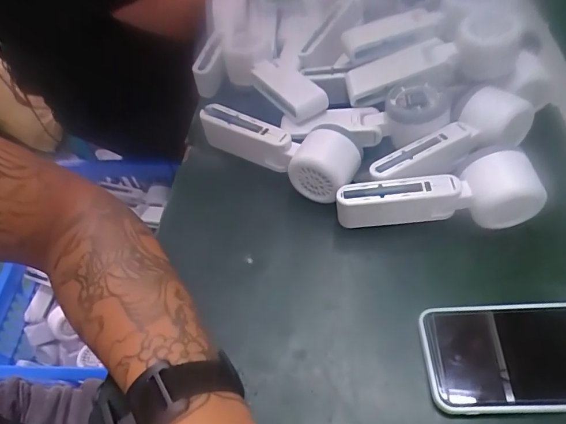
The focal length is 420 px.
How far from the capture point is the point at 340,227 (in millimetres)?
385

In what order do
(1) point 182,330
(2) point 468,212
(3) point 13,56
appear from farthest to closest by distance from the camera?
(3) point 13,56 → (2) point 468,212 → (1) point 182,330

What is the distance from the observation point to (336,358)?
1.030 feet

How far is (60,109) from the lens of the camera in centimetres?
77.8

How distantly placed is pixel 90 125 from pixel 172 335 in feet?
2.125

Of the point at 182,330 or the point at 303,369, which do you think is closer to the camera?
the point at 182,330

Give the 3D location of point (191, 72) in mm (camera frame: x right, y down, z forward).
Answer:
(-107, -162, 486)

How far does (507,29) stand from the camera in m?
0.381

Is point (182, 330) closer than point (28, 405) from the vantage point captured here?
Yes

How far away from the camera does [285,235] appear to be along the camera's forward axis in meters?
0.395

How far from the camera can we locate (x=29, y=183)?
0.300 meters

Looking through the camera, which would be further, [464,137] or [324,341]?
[464,137]

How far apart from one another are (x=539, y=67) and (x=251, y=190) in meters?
0.312

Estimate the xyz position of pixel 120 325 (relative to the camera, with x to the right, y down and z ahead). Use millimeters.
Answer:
(-104, 73, 268)

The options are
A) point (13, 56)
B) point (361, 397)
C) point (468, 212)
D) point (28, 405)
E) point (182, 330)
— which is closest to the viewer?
point (182, 330)

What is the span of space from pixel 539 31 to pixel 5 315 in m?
0.872

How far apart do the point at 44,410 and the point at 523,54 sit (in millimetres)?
588

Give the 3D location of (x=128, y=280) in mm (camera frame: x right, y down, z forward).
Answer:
(-106, 47, 288)

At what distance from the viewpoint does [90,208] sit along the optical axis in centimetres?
32.3

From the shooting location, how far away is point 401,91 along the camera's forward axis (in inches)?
15.87

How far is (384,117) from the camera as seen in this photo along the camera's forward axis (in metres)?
0.409

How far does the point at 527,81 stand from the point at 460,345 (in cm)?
26.7

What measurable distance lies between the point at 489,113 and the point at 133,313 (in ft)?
1.134
